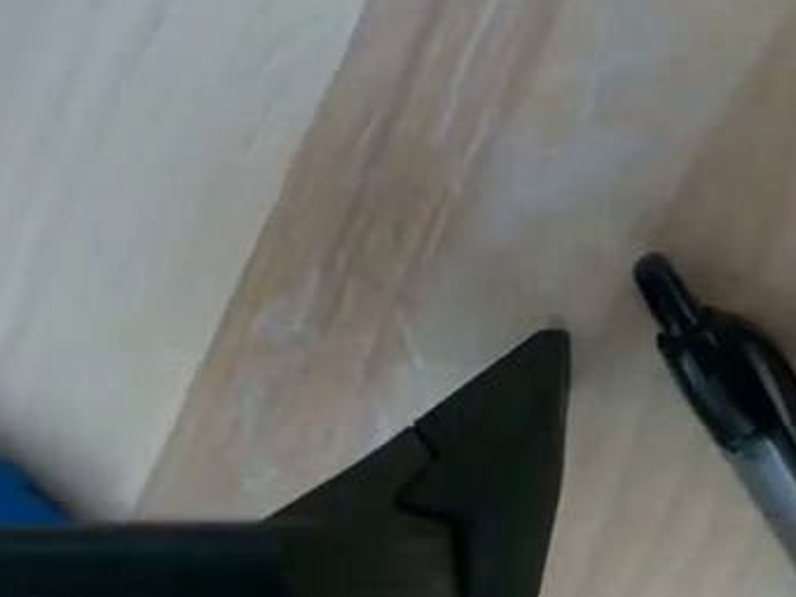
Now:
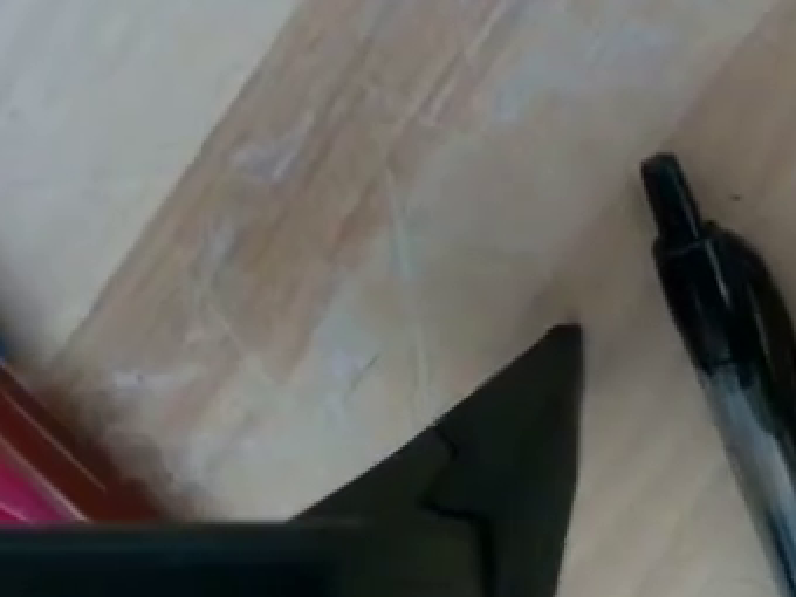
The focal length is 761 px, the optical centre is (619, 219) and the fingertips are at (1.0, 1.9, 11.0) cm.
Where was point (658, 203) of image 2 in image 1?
[655, 306]
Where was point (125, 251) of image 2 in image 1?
[173, 420]
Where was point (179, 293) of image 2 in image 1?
[227, 448]
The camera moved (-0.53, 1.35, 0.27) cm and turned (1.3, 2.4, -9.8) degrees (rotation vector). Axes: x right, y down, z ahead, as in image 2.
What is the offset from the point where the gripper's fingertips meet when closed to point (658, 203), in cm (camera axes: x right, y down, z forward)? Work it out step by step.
Match in image 1: (655, 306)
Lens distortion: small
With the camera's turn undone = (655, 306) rotated by (-1.3, -2.4, 9.8) degrees = (606, 326)
Disparity in y = 326 - 203 = 123 px
Pixels from centre = 326 - 219 = 107 px
Depth = (focal length × move down - pixels from centre × move ahead) / disparity = (761 × 1.35 - 107 × 0.27) / 123 = (1027.35 - 28.89) / 123 = 998.46 / 123 = 8.1 cm
Right of the camera = (x - centre x) × depth / focal length = (658 - 619) × 8.1 / 761 = 0.4 cm
Down from the camera = (y - centre y) × depth / focal length = (203 - 219) × 8.1 / 761 = -0.2 cm
Offset = (right, down, depth) - fingertips = (0.4, -0.2, 8.1) - (1.0, 1.9, 11.0) = (-0.6, -2.1, -2.9) cm
Would closing now pinch that exact spot? no
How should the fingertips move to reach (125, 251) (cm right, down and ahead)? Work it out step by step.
Match in image 1: (173, 420)
Lens distortion: small
With the camera's turn undone = (173, 420) rotated by (-1.3, -2.4, 9.8) degrees = (96, 360)
Disparity in y = 360 - 251 = 109 px
Pixels from centre = 360 - 219 = 141 px
Depth = (focal length × move down - pixels from centre × move ahead) / disparity = (761 × 1.35 - 141 × 0.27) / 109 = (1027.35 - 38.07) / 109 = 989.28 / 109 = 9.1 cm
Right of the camera = (x - centre x) × depth / focal length = (125 - 619) × 9.1 / 761 = -5.9 cm
Down from the camera = (y - centre y) × depth / focal length = (251 - 219) × 9.1 / 761 = 0.4 cm
Offset = (right, down, depth) - fingertips = (-5.9, 0.4, 9.1) - (1.0, 1.9, 11.0) = (-6.9, -1.5, -1.9) cm
Would closing now pinch that exact spot? no
